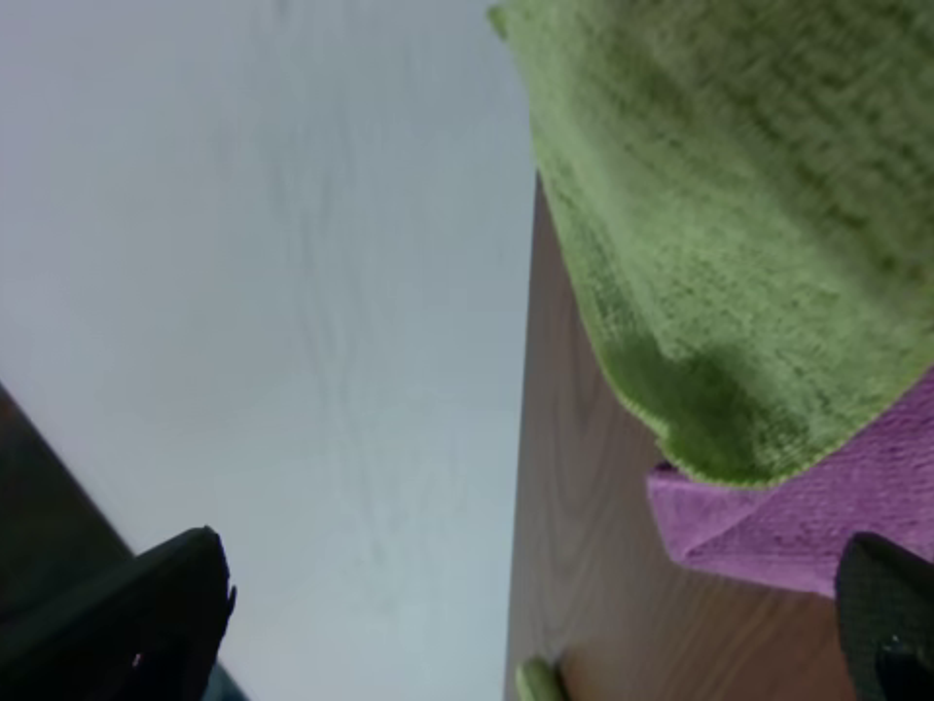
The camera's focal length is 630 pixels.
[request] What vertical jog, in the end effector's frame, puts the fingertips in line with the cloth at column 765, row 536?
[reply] down 0.043 m
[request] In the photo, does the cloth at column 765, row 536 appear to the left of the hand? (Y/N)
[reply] N
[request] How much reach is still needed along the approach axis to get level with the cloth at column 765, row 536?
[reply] 0.059 m
